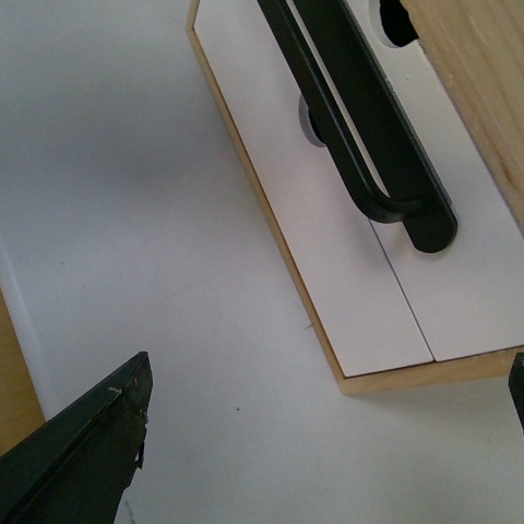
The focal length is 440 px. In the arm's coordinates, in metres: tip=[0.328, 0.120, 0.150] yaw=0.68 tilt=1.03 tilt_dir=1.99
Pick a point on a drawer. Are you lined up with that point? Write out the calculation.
Drawer: pixel (496, 273)
Going straight down, the gripper lands at: (160, 434)
Error right in the image ≈ 0.102 m
Error up in the image ≈ 0.056 m
Image right, in the arm's axes = (cos(yaw), sin(yaw)) = (cos(0.68), sin(0.68)) = (0.778, 0.629)
Image up, in the arm's axes = (-sin(yaw), cos(yaw)) = (-0.629, 0.778)
Move = error right × image right + error up × image up = 0.102 × (0.778, 0.629) + 0.056 × (-0.629, 0.778) = (0.044, 0.108) m
Target = tip + move = (0.328, 0.120) + (0.044, 0.108) = (0.372, 0.228) m
Distance to move = √(0.044² + 0.108²) = 0.117 m
Lined up (within 0.02 m)? 0.117 ≥ 0.02, so no
